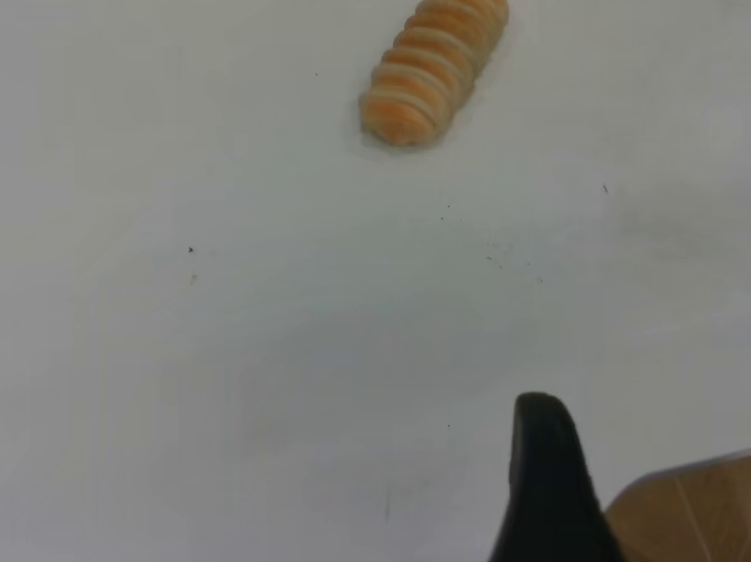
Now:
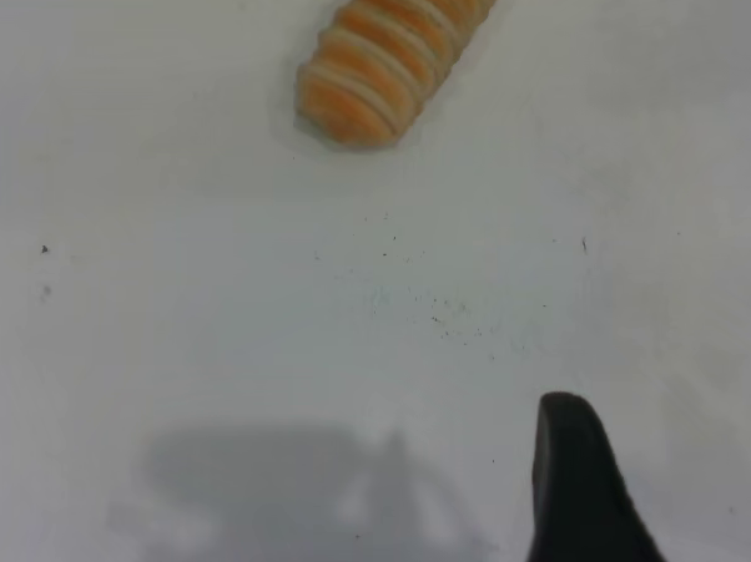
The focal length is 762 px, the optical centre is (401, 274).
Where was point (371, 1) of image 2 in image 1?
[406, 43]
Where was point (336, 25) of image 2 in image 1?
[383, 62]
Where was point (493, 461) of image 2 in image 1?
[552, 357]
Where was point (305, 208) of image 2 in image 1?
[376, 195]
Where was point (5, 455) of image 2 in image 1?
[171, 389]
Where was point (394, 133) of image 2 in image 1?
[435, 127]
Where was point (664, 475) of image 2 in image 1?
[706, 353]
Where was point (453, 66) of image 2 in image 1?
[477, 85]
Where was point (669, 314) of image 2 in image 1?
[686, 230]
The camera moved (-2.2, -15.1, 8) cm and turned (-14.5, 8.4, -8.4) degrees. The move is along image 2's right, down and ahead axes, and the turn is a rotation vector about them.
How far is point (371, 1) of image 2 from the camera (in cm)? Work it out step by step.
Match in image 1: (406, 43)
Lens distortion: small
Without the rotation = (406, 43) rotated by (14.5, -8.4, 8.4) degrees = (341, -198)
Shift in y = -198 - 1 = -199 px
Pixels from centre = -198 - 274 = -472 px
Depth = (focal length × move down - pixels from centre × move ahead) / shift = (762 × (-15.1) - (-472) × 8) / (-199) = (-11506.2 - (-3776)) / (-199) = -7730.2 / (-199) = 38.8 cm
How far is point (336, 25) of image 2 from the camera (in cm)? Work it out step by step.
Match in image 1: (383, 62)
Lens distortion: small
Without the rotation = (383, 62) rotated by (14.5, -8.4, 8.4) degrees = (312, -180)
Shift in y = -180 - 25 = -205 px
Pixels from centre = -180 - 274 = -454 px
Depth = (focal length × move down - pixels from centre × move ahead) / shift = (762 × (-15.1) - (-454) × 8) / (-205) = (-11506.2 - (-3632)) / (-205) = -7874.2 / (-205) = 38.4 cm
